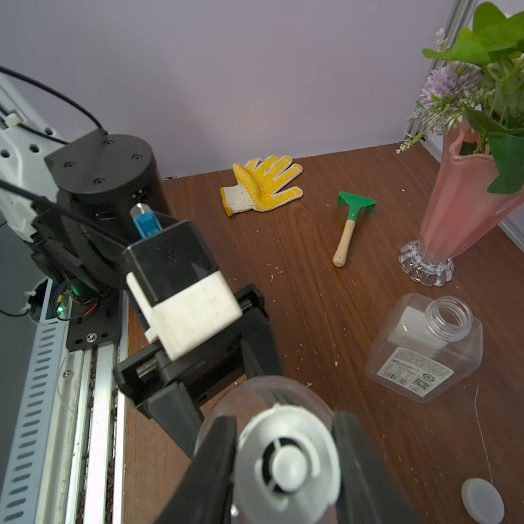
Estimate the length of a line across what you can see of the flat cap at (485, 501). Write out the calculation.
Physical size ≈ 4.7 cm
Edges: (462, 501), (502, 501)
Size in the image = 502 − 462 = 40 px
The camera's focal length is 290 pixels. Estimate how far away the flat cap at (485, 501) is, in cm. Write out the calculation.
Depth = focal length × physical size ÷ size in the image = 290 × 4.7 ÷ 40 = 34.1 cm
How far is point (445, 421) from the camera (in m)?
0.385
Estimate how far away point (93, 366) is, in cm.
41.7
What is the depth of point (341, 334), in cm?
45.0
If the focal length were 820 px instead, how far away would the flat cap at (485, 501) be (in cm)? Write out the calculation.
Depth = focal length × physical size ÷ size in the image = 820 × 4.7 ÷ 40 = 96.3 cm
